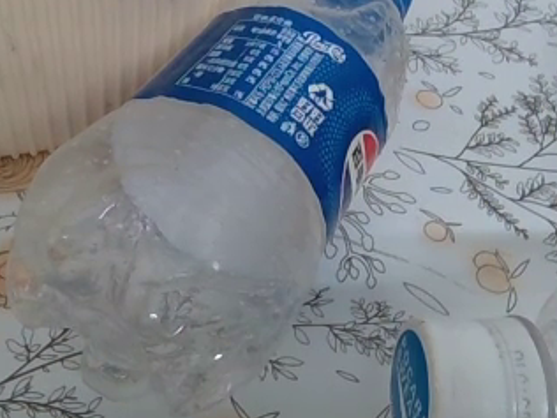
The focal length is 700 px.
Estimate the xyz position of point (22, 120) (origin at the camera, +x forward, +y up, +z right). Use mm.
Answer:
(187, 24, -71)

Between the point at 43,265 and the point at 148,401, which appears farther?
the point at 148,401

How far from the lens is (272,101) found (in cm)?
14.9

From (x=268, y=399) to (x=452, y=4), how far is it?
0.584 ft

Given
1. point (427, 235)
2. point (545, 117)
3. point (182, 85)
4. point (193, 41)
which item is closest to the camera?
point (182, 85)

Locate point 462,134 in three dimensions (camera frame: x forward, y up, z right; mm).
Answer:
(232, 25, 61)

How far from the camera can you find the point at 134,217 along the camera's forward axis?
0.13 meters

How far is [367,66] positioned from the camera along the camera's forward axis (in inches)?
6.72

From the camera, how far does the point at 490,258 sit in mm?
204

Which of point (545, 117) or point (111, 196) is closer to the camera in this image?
point (111, 196)

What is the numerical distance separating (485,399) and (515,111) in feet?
0.45

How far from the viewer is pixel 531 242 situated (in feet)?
0.69

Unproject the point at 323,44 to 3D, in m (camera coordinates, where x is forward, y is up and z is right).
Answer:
(0.164, 0.039, 0.011)

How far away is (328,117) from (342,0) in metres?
0.04

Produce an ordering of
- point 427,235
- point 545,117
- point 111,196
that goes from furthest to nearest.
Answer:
point 545,117 → point 427,235 → point 111,196

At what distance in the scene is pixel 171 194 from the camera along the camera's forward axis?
13.1 centimetres

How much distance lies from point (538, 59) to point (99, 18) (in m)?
0.17

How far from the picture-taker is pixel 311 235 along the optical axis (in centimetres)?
14.6

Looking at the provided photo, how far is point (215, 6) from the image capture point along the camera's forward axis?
0.19 meters

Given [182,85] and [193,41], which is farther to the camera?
[193,41]

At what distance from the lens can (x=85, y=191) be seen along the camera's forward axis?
0.13 meters

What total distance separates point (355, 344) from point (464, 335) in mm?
50

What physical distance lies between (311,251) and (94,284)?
4.5 cm
